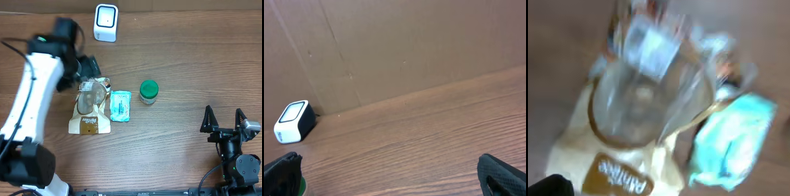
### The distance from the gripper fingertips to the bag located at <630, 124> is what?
16.6 cm.

